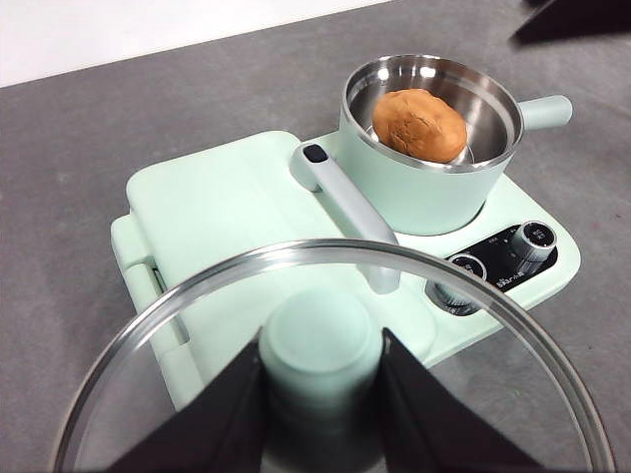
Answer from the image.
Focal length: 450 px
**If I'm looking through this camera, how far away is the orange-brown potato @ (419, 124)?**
38.0 cm

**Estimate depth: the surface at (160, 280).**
35.1 cm

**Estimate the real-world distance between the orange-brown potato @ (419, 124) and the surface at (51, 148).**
41.7 cm

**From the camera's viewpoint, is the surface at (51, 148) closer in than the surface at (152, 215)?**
Nope

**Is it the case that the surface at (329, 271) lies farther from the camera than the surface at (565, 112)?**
Nope

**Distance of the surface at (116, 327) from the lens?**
39.9 cm

